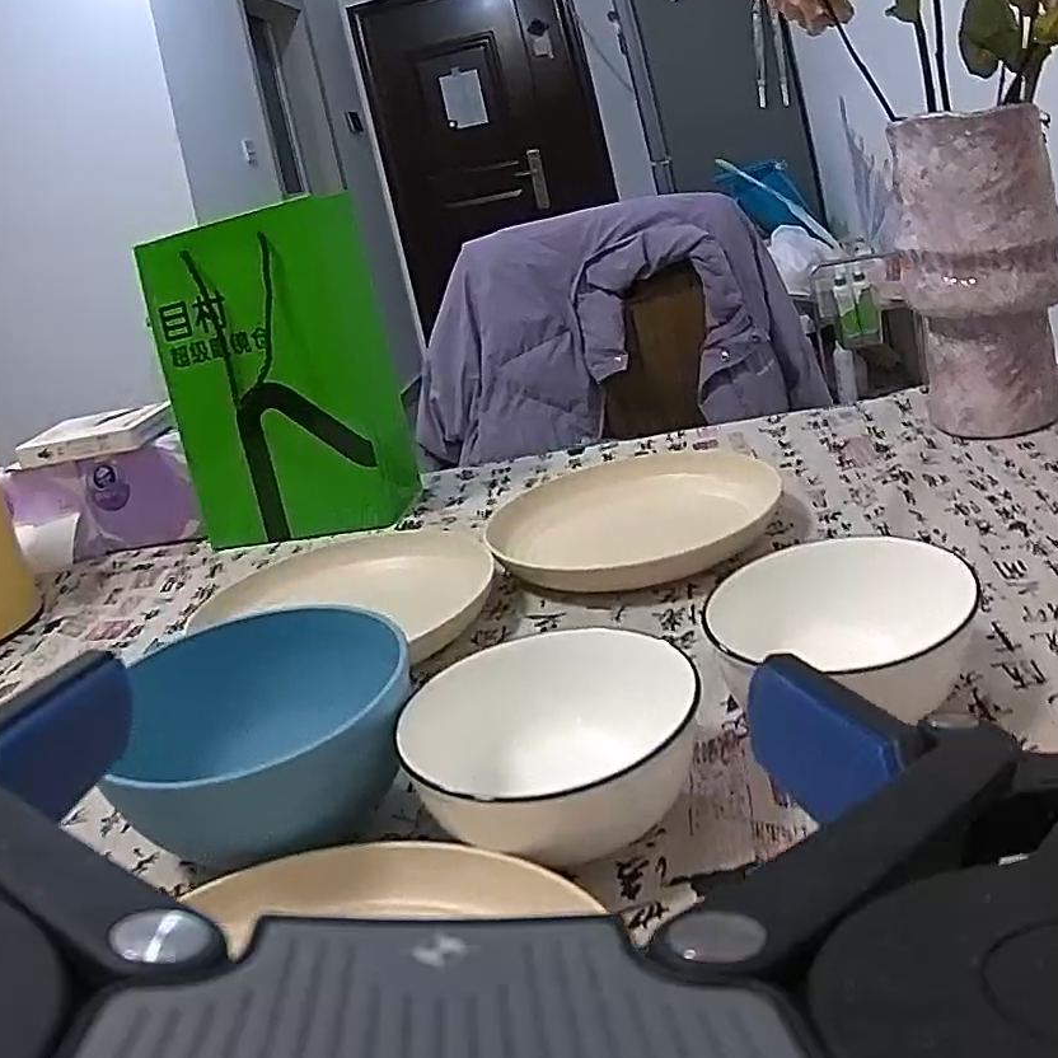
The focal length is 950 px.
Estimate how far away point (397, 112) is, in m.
5.06
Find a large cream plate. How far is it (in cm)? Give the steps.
Position in the image: (641, 520)
Endpoints: (491, 549), (781, 495)
Apparent size = √((781 - 491)² + (549 - 495)²) = 295 px
True size ≈ 20.0 cm
Distance = focal length × true size / apparent size = 950 × 20.0 / 295 = 64.4 cm
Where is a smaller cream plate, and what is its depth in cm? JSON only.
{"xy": [401, 876], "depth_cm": 32.4}
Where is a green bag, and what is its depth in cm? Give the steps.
Position in the image: (266, 326)
Endpoints: (173, 406), (386, 349)
Apparent size = √((386 - 173)² + (406 - 349)²) = 220 px
True size ≈ 19.3 cm
Distance = focal length × true size / apparent size = 950 × 19.3 / 220 = 83.3 cm
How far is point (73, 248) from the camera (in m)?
3.13
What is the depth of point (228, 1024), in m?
0.05
